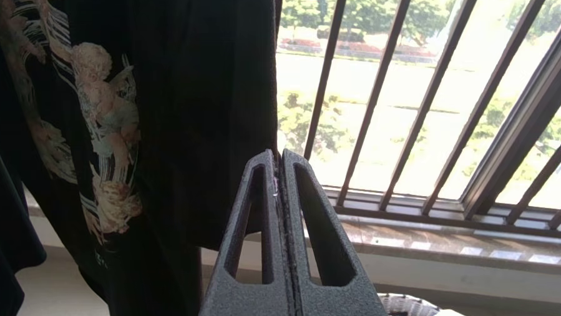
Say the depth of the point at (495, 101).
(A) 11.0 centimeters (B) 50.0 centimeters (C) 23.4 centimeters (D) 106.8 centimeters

D

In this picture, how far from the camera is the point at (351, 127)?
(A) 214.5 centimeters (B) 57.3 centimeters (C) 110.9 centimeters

C

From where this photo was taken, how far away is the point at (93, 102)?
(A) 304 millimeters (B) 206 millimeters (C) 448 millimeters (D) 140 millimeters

D

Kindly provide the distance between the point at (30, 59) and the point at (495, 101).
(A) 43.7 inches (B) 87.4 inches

A

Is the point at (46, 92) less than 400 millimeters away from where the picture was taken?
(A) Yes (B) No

A

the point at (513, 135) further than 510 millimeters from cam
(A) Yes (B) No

A

